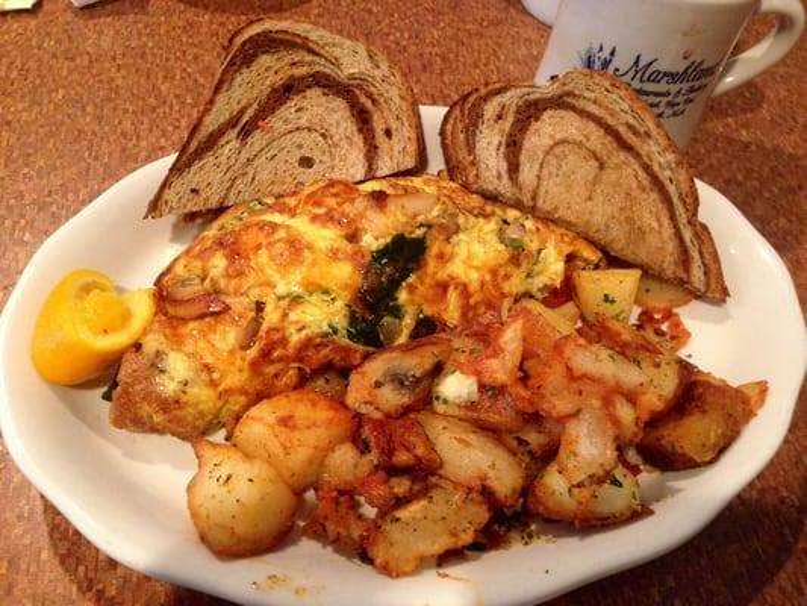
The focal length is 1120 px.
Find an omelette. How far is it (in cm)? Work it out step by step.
Location: (324, 294)
Endpoints: (120, 367), (547, 221)
Size in the image = sqrt((547 - 120)^2 + (367 - 221)^2) = 451 px
Physical size ≈ 16.3 cm
Distance = focal length * physical size / size in the image = 1120 * 16.3 / 451 = 40.5 cm
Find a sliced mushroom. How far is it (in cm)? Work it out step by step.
Location: (397, 377)
Endpoints: (350, 406), (450, 343)
Size in the image = sqrt((450 - 350)^2 + (406 - 343)^2) = 118 px
Physical size ≈ 4.1 cm
Distance = focal length * physical size / size in the image = 1120 * 4.1 / 118 = 38.9 cm
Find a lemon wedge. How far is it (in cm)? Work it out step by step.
Location: (87, 326)
Endpoints: (37, 367), (150, 290)
Size in the image = sqrt((150 - 37)^2 + (367 - 290)^2) = 137 px
Physical size ≈ 4.8 cm
Distance = focal length * physical size / size in the image = 1120 * 4.8 / 137 = 39.2 cm
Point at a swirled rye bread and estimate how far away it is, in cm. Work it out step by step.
Location: (586, 171)
Endpoints: (459, 99), (719, 262)
Size in the image = sqrt((719 - 459)^2 + (262 - 99)^2) = 307 px
Physical size ≈ 12.6 cm
Distance = focal length * physical size / size in the image = 1120 * 12.6 / 307 = 46.0 cm
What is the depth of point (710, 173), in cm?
54.8
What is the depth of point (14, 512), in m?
0.401
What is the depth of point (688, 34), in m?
0.443
